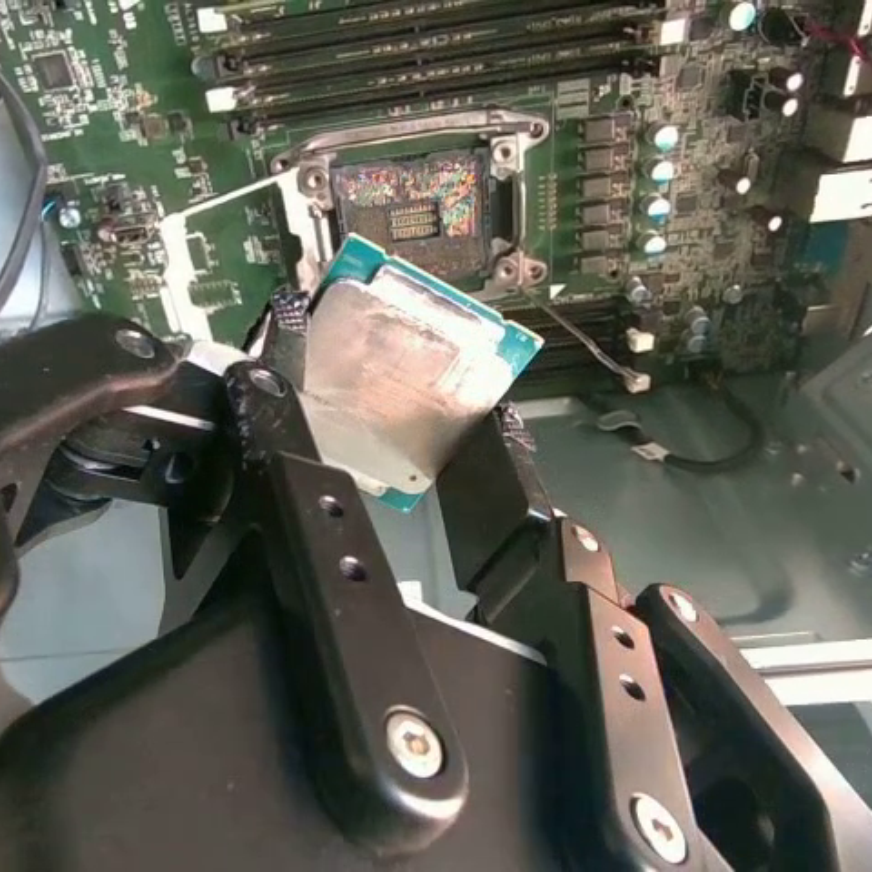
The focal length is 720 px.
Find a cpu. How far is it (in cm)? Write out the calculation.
Location: (398, 373)
Edges: (305, 330), (472, 423)
Size in the image = √((472 - 305)² + (423 - 330)²) = 191 px
Real size ≈ 3.9 cm
Depth = focal length × real size / size in the image = 720 × 3.9 / 191 = 14.7 cm
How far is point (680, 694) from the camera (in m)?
0.10
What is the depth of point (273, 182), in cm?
27.4
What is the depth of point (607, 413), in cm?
32.0
